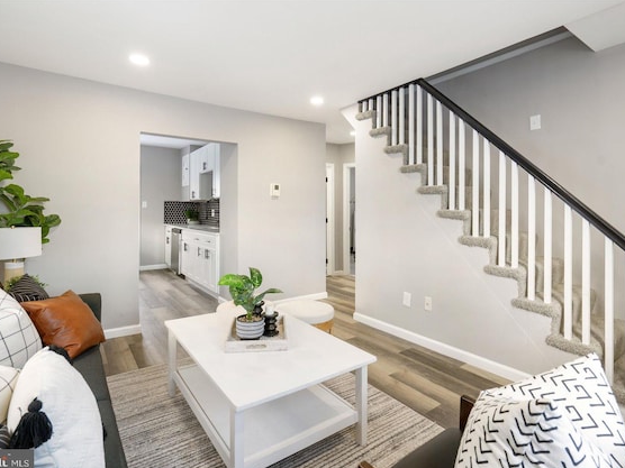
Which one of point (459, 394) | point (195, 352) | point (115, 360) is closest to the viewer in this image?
point (195, 352)

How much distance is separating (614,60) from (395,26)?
1741mm

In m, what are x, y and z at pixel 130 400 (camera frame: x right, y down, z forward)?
(-1.14, 1.04, 2.11)

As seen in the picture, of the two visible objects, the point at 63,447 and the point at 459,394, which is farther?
the point at 459,394

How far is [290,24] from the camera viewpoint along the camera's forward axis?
7.08 ft

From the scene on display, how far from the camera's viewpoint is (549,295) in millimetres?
2208

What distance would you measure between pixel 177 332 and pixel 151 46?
2.01 metres

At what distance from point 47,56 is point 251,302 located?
2.54 metres

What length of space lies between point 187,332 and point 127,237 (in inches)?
69.7

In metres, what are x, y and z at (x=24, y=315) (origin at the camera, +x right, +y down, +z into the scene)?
(-1.29, 0.37, 1.51)

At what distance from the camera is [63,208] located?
2958mm

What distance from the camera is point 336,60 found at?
265 centimetres

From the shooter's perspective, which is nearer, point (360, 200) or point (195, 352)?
point (195, 352)

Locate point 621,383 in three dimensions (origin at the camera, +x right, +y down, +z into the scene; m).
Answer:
(1.82, 0.88, 1.95)

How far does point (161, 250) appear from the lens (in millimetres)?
6974

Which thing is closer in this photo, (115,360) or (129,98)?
(115,360)

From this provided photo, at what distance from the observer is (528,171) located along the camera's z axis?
88.6 inches

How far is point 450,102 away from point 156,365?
3.16 metres

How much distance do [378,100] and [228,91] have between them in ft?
4.92

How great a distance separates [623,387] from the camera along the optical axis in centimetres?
191

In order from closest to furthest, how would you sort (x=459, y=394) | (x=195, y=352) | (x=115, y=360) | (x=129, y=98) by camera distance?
(x=195, y=352), (x=459, y=394), (x=115, y=360), (x=129, y=98)

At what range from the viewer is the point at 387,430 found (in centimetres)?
182

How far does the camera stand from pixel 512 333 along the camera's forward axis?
7.82ft
